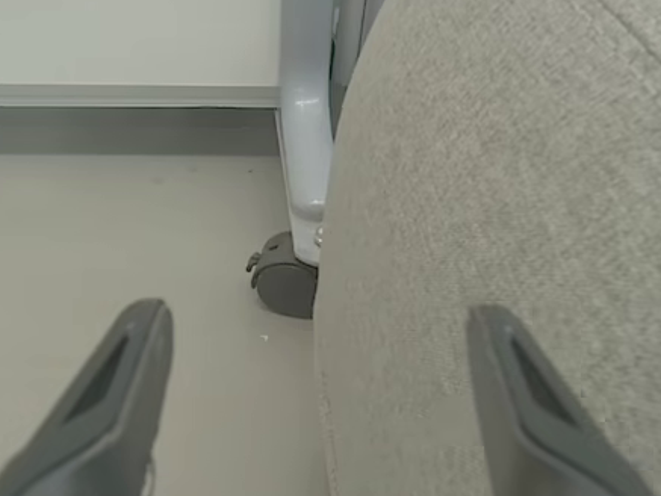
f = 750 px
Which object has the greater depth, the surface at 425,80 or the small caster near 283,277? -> Of the two, the surface at 425,80 and the small caster near 283,277, the farther is the small caster near 283,277.
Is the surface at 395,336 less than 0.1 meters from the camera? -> No
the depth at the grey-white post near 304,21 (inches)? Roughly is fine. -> The range from the camera to the grey-white post near 304,21 is 22 inches.
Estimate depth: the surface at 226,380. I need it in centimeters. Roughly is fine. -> The estimated depth of the surface at 226,380 from the camera is 48 centimeters.
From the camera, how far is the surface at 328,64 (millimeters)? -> The surface at 328,64 has a depth from the camera of 588 millimeters.
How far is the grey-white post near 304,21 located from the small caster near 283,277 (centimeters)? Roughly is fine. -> The grey-white post near 304,21 and the small caster near 283,277 are 20 centimeters apart.
